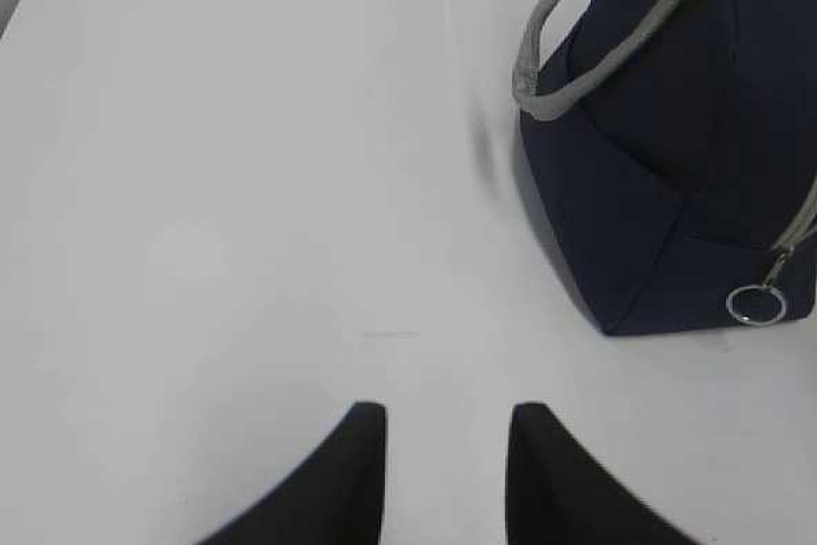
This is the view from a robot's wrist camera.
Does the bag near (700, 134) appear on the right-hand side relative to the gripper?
Yes.
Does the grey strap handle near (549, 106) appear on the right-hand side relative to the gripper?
Yes.
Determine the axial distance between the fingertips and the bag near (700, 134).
Around 21.6 cm.
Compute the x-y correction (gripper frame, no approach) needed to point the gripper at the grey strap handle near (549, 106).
5.6 cm to the right and 4.1 cm up.
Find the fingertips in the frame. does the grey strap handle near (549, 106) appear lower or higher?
Higher.
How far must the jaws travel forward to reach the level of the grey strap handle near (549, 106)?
Around 29.6 cm.
